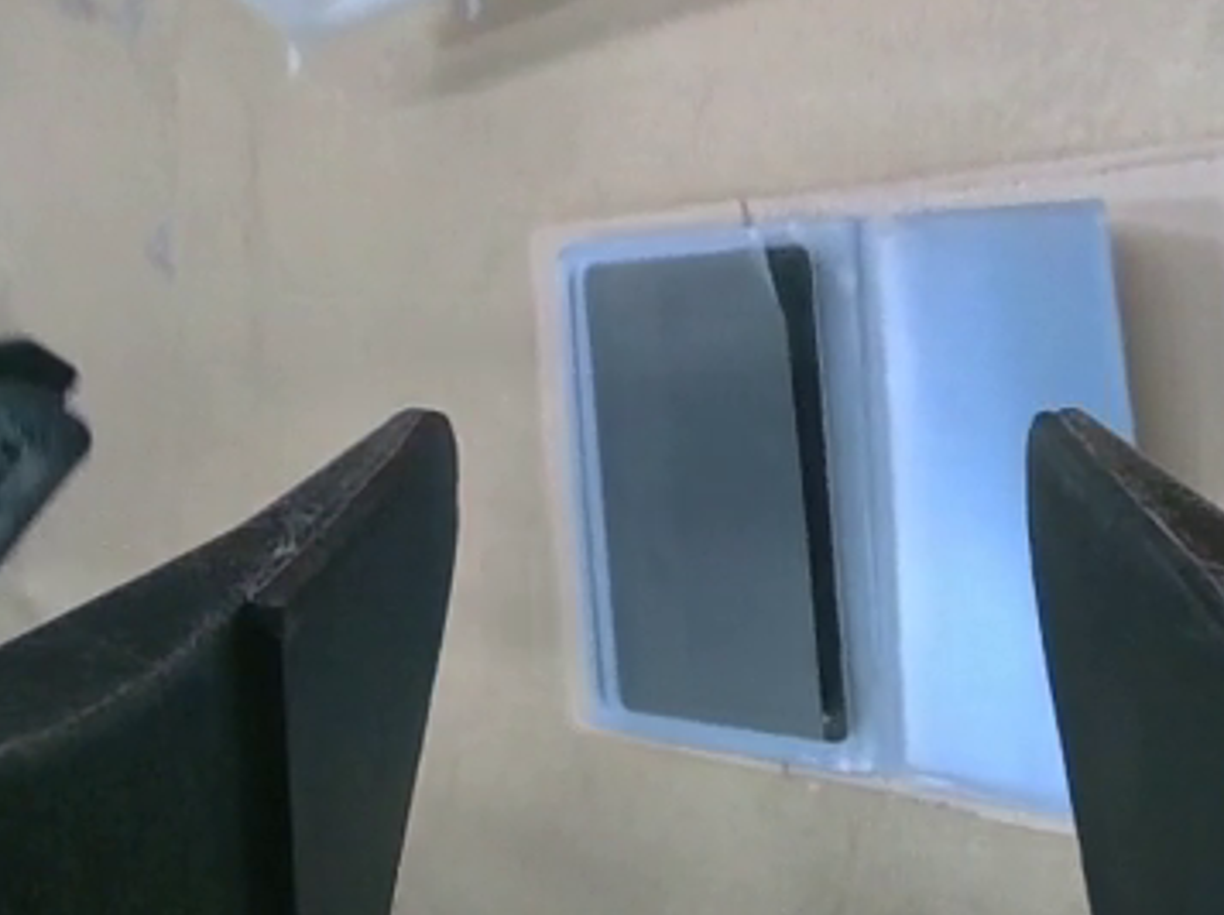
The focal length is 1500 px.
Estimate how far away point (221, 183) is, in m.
0.40
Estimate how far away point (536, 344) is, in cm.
31.4
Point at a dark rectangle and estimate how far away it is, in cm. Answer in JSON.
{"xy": [708, 488], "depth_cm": 27.4}
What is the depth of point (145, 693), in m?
0.08
